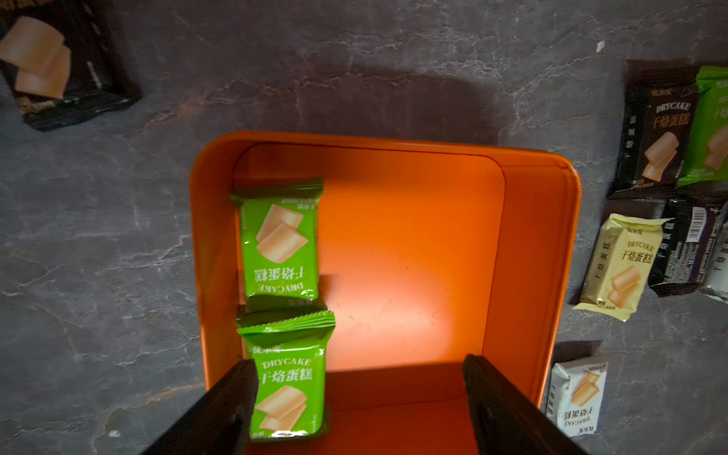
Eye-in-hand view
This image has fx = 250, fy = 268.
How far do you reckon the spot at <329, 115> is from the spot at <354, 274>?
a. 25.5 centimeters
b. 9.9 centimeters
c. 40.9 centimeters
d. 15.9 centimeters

b. 9.9 centimeters

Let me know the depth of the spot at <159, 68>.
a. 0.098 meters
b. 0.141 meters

b. 0.141 meters

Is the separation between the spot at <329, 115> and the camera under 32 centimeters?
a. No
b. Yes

b. Yes

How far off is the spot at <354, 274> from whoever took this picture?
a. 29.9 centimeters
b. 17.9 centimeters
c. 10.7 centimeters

b. 17.9 centimeters

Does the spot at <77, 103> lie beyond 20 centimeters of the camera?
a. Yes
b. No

b. No

